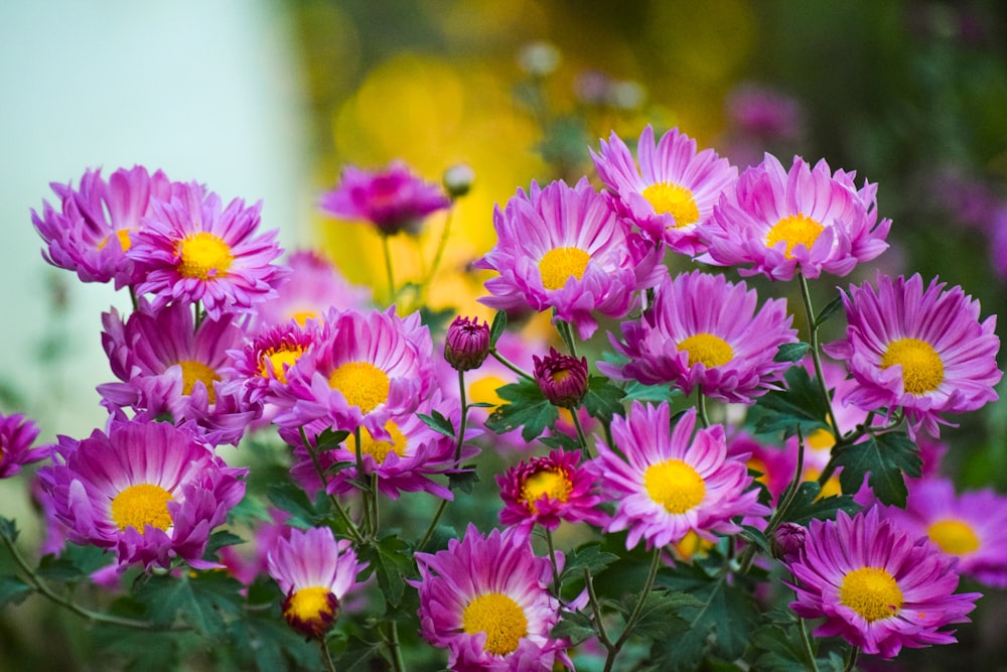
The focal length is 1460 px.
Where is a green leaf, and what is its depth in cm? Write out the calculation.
Pixel: (880, 465)
Endpoints: (840, 473), (921, 462)
Span in pixels = √((921 − 840)² + (473 − 462)²) = 82 px
Physical span ≈ 2.2 cm
Depth = focal length × physical span / span in pixels = 1460 × 2.2 / 82 = 39.2 cm
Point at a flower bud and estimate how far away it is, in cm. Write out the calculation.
Pixel: (561, 378)
Endpoints: (536, 356), (579, 403)
Span in pixels = √((579 − 536)² + (403 − 356)²) = 64 px
Physical span ≈ 1.6 cm
Depth = focal length × physical span / span in pixels = 1460 × 1.6 / 64 = 36.5 cm
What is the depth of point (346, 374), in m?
0.38
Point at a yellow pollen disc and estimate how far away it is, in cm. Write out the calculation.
Pixel: (495, 622)
Endpoints: (468, 602), (520, 640)
Span in pixels = √((520 − 468)² + (640 − 602)²) = 64 px
Physical span ≈ 1.6 cm
Depth = focal length × physical span / span in pixels = 1460 × 1.6 / 64 = 36.5 cm
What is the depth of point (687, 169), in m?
0.41
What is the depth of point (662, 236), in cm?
38.0
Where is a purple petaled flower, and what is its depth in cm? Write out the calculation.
Pixel: (143, 491)
Endpoints: (38, 477), (236, 503)
Span in pixels = √((236 − 38)² + (503 − 477)²) = 200 px
Physical span ≈ 5.2 cm
Depth = focal length × physical span / span in pixels = 1460 × 5.2 / 200 = 38.0 cm
